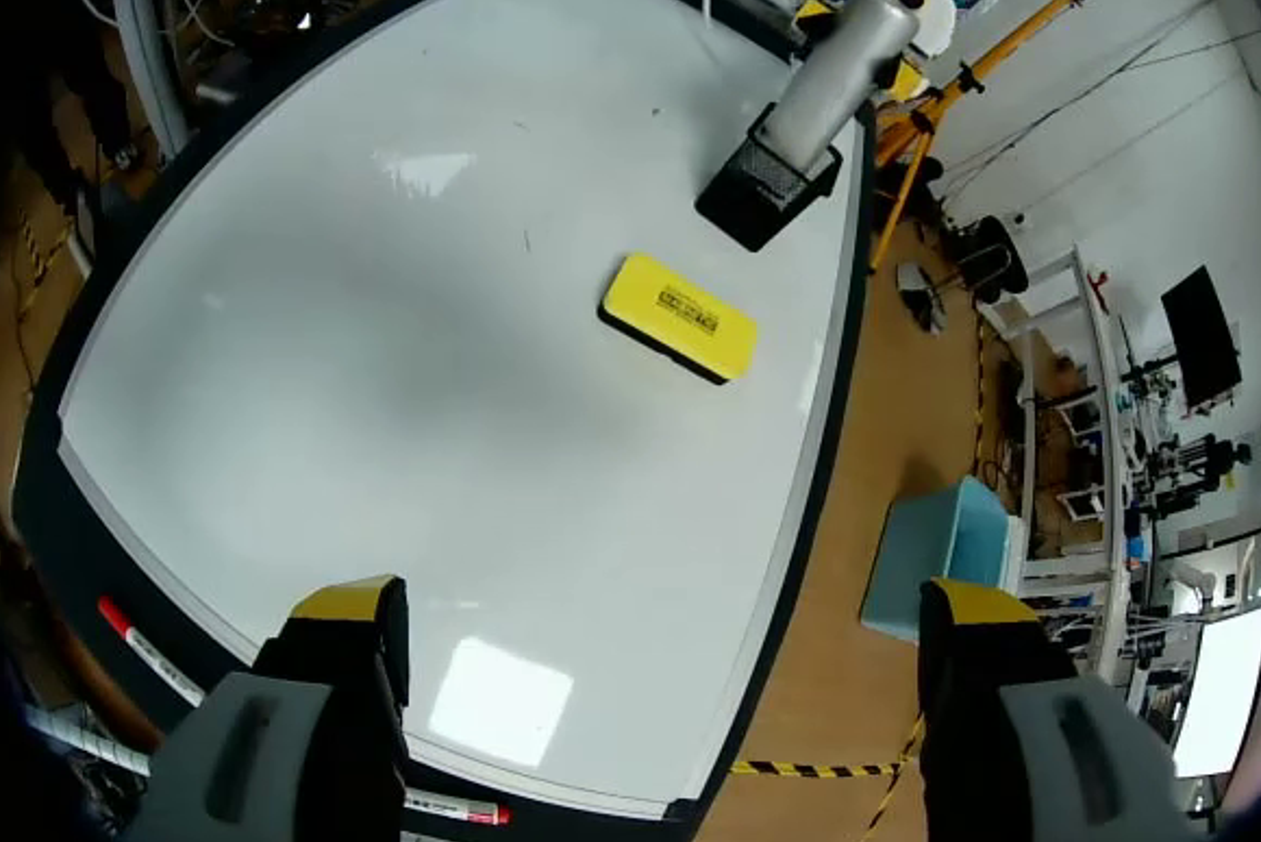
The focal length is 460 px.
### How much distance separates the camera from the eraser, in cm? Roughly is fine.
Approx. 31 cm

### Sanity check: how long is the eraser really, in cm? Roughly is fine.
Approx. 11 cm

